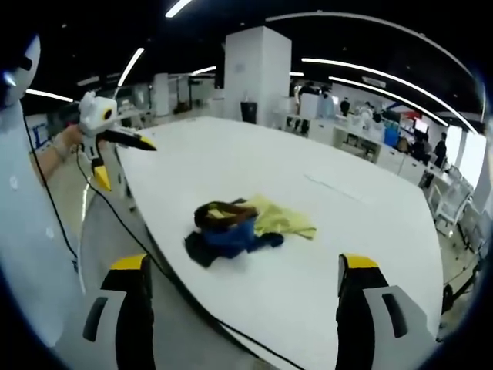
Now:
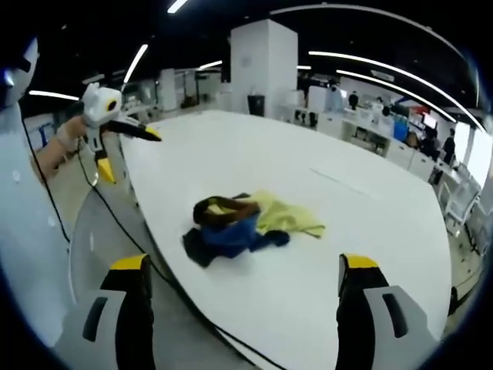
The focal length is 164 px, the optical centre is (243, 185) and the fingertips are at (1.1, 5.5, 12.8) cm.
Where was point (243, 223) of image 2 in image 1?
[243, 226]
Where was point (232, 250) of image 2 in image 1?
[231, 250]
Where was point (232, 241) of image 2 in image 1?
[233, 242]
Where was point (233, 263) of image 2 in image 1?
[233, 263]
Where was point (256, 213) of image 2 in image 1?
[253, 216]
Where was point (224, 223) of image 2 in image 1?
[225, 226]
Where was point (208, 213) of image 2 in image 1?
[209, 217]
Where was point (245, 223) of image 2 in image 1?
[244, 225]
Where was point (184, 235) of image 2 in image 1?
[186, 238]
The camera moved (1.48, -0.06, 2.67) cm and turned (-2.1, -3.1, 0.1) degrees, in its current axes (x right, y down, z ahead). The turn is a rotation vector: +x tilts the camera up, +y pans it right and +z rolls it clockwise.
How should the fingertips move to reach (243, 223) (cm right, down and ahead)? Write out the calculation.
In image 1: (243, 226)
Lens distortion: small
Corrected for the turn = (243, 226) rotated by (2.1, 3.1, -0.1) degrees = (252, 220)
Shift in x = 252 - 243 = 9 px, too small to triangulate
Estimated depth ≈ 26.2 cm
Right of the camera ≈ 0.0 cm
Down from the camera ≈ 6.3 cm
From the fingertips = (right, down, depth) - fingertips = (0.0, 6.3, 26.2) - (1.1, 5.5, 12.8) = (-1.1, 0.8, 13.4) cm
Would closing now pinch that exact spot? no
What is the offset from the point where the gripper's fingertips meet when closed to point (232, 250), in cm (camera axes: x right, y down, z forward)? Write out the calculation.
In image 1: (231, 250)
Lens distortion: small
Corrected for the turn = (231, 250) rotated by (2.1, 3.1, -0.1) degrees = (240, 243)
Shift in x = 240 - 232 = 8 px, too small to triangulate
Estimated depth ≈ 28.8 cm
Right of the camera ≈ -2.1 cm
Down from the camera ≈ 12.1 cm
From the fingertips = (right, down, depth) - fingertips = (-2.1, 12.1, 28.8) - (1.1, 5.5, 12.8) = (-3.2, 6.6, 16.0) cm
Would closing now pinch that exact spot? no
